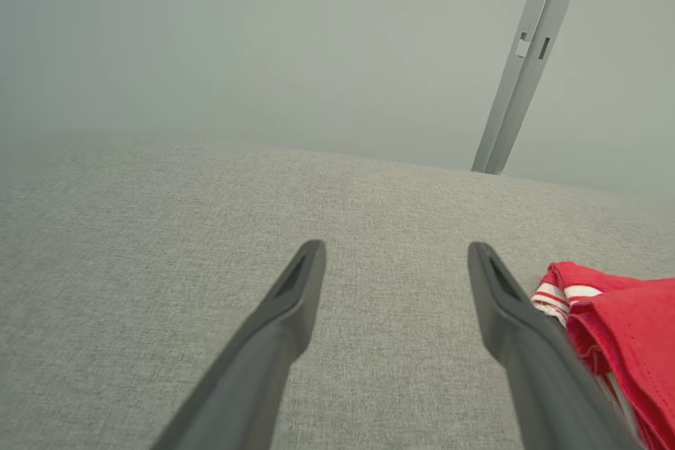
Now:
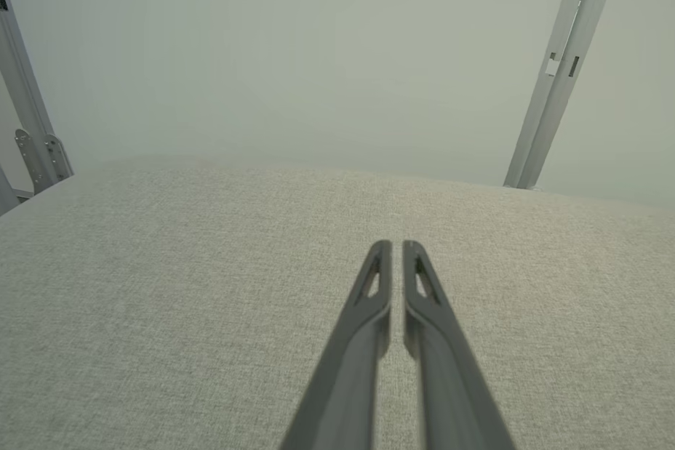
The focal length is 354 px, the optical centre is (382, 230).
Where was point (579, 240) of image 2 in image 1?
[549, 229]
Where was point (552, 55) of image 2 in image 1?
[522, 36]
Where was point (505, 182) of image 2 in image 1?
[474, 165]
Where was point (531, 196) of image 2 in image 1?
[500, 182]
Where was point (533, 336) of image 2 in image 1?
hidden
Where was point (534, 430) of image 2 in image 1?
[504, 445]
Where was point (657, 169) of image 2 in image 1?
[621, 155]
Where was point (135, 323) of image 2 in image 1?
[34, 332]
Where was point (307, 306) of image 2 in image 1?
[247, 307]
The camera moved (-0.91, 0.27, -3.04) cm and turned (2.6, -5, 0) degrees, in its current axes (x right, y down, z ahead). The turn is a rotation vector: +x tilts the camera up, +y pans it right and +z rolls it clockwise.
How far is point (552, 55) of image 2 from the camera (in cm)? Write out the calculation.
Same point in image 1: (522, 36)
Lens distortion: small
Corrected for the turn = (522, 36) rotated by (-2.6, 5, 0) degrees = (555, 49)
Shift in y = 49 - 55 = -6 px, too small to triangulate
Estimated depth ≈ 62.3 cm
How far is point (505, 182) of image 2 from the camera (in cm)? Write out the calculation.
Same point in image 1: (474, 165)
Lens distortion: small
Corrected for the turn = (474, 165) rotated by (-2.6, 5, 0) degrees = (507, 180)
Shift in x = 507 - 505 = 2 px, too small to triangulate
Estimated depth ≈ 75.7 cm
